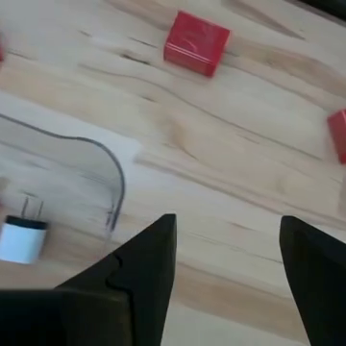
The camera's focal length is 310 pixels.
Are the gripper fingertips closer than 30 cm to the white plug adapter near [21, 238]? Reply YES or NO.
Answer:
YES
